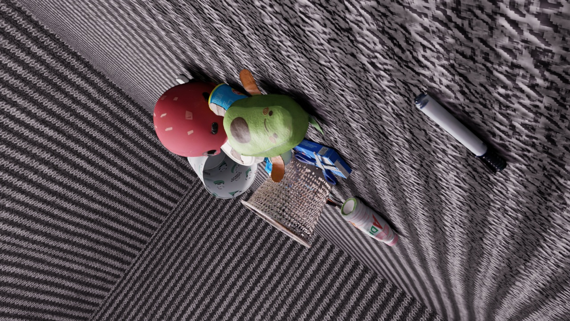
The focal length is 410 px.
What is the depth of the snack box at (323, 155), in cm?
94.0
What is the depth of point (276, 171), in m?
1.45
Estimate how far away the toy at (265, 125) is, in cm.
79.5
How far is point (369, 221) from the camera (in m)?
1.12
